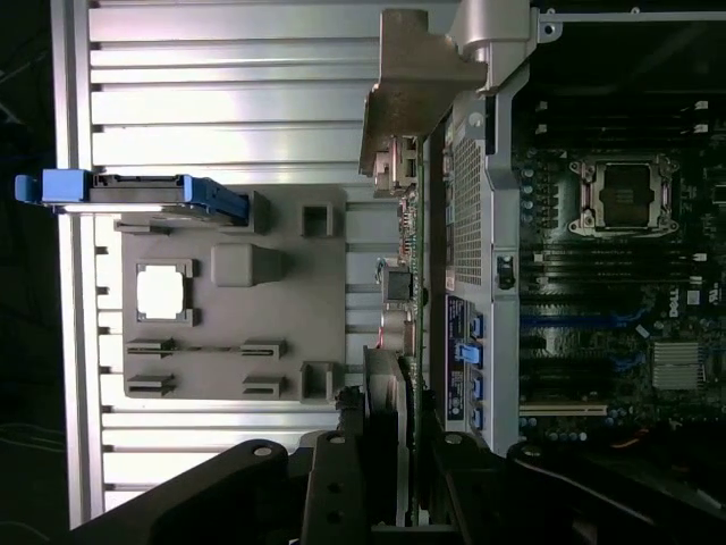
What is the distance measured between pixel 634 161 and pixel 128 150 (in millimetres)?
484

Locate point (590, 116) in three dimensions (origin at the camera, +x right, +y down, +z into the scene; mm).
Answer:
(210, -149, 407)

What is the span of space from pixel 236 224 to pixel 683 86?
41.3 centimetres

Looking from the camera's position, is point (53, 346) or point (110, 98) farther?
point (53, 346)

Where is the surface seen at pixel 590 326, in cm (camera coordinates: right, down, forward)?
(21.4, 4.5, 41.5)

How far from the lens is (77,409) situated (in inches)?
17.60

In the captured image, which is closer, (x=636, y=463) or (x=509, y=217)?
(x=509, y=217)

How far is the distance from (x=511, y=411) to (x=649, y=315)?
235 mm

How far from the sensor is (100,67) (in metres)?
0.439

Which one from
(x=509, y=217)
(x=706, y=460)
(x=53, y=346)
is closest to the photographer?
(x=509, y=217)

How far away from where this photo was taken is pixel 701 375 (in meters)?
0.413

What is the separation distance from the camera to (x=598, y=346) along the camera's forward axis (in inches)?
16.44

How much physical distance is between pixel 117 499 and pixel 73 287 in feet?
0.724

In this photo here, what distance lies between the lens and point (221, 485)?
87 millimetres

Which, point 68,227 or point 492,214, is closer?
point 492,214

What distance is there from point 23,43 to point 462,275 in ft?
5.127

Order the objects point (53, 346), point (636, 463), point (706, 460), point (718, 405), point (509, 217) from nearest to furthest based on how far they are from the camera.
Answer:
1. point (509, 217)
2. point (706, 460)
3. point (636, 463)
4. point (718, 405)
5. point (53, 346)

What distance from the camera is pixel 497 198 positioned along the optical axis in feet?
0.870

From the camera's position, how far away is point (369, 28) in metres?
0.425

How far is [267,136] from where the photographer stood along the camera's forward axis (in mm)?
434

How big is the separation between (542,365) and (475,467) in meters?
0.356

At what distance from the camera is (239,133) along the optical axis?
43.5cm

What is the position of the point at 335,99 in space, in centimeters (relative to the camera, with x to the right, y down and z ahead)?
(-2.6, -17.3, 43.0)
